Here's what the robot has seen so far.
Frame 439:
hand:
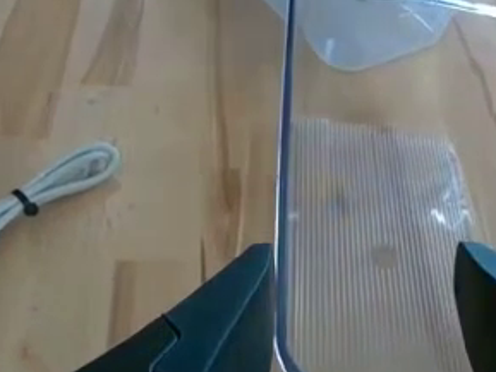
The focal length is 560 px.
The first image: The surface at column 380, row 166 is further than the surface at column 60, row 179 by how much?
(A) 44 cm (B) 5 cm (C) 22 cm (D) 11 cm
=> (B)
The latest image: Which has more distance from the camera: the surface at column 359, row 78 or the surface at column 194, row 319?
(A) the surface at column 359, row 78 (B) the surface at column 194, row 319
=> (A)
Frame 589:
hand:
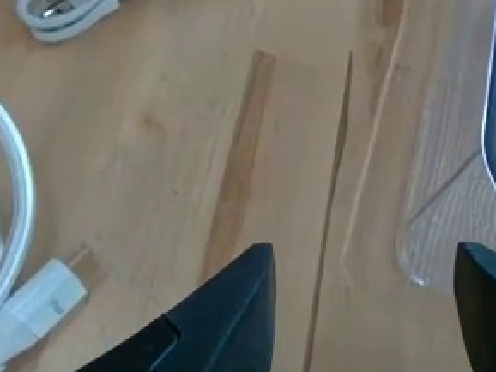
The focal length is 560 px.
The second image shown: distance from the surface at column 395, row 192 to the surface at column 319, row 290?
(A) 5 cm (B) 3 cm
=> (A)
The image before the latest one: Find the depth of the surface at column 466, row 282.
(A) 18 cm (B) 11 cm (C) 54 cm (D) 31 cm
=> (B)
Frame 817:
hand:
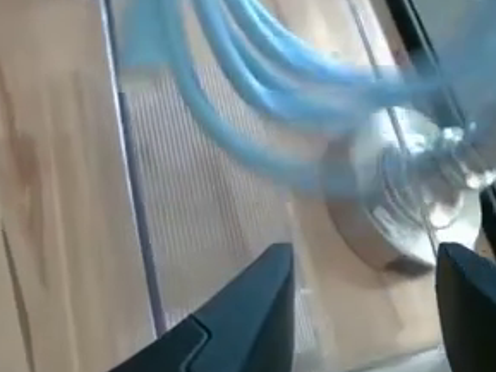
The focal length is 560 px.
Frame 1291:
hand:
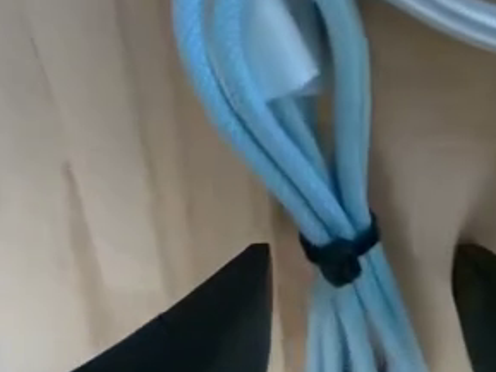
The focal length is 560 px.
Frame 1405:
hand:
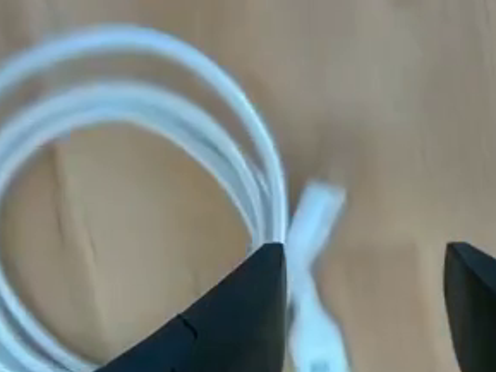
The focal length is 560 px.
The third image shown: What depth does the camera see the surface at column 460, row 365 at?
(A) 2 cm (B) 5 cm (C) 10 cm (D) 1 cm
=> (C)
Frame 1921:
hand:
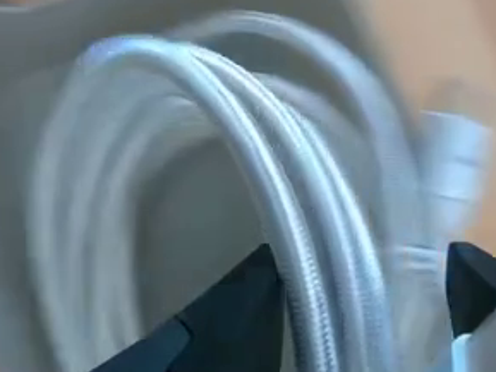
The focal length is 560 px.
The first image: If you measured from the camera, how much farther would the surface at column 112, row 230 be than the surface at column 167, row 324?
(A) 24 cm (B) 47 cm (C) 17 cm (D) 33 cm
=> (A)
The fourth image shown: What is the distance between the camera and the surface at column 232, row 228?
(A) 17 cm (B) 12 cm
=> (B)
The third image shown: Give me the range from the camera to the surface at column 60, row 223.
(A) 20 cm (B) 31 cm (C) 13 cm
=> (B)
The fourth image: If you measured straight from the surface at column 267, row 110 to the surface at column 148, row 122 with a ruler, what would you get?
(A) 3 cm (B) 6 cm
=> (A)
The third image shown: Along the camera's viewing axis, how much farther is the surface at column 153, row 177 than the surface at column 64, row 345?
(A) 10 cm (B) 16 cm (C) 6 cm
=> (C)
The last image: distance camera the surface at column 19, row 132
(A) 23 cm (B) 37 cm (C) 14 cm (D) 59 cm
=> (A)
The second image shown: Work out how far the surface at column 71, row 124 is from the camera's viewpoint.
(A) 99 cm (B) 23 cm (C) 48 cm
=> (B)
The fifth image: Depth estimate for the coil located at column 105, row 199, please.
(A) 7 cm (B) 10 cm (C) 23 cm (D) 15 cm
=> (C)
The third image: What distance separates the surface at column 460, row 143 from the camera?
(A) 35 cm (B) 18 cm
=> (A)
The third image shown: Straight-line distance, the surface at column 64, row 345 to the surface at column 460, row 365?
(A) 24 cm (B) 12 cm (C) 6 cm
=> (A)
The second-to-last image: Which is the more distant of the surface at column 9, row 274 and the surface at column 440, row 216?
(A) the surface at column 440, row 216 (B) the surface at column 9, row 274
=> (B)
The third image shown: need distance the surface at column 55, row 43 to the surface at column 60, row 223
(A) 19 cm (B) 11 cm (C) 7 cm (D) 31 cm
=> (B)
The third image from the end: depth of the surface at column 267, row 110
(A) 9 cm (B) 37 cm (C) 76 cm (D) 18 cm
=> (A)
